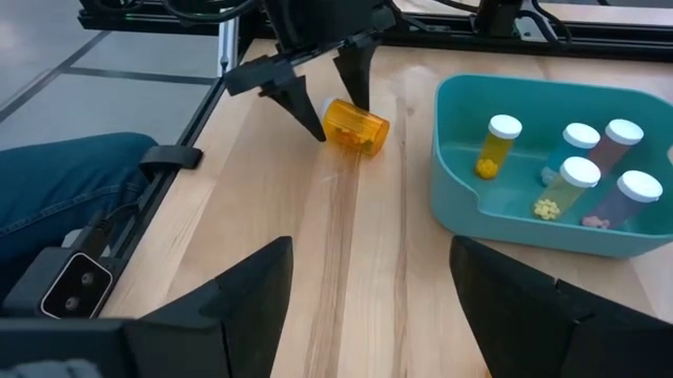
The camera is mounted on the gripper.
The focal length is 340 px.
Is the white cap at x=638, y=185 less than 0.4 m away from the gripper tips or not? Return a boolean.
true
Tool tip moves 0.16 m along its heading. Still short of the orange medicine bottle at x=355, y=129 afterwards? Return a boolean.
true
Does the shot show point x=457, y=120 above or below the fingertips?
above
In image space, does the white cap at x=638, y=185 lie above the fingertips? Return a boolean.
true
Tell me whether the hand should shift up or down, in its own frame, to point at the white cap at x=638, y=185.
down
